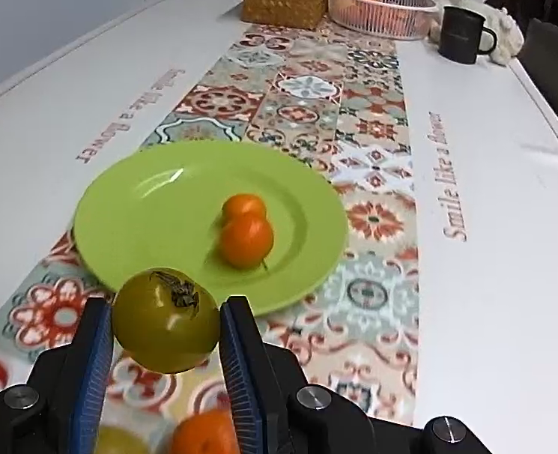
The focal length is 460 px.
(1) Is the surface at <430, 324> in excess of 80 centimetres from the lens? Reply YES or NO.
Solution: NO.
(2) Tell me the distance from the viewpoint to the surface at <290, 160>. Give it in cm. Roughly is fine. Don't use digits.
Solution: Forty-four centimetres.
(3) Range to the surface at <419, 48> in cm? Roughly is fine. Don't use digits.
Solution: Eighty-six centimetres.
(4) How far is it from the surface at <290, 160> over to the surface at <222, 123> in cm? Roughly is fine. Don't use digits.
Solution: Thirteen centimetres.
